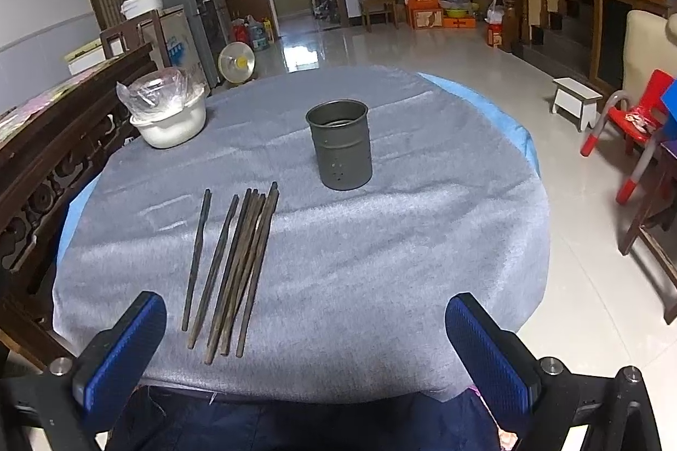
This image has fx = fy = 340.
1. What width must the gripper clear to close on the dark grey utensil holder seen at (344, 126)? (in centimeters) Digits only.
6.9
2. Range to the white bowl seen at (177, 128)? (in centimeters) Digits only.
64.9
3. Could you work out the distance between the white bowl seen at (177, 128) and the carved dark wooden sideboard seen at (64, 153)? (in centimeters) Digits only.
26.3
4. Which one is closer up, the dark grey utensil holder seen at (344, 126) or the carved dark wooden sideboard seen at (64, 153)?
dark grey utensil holder
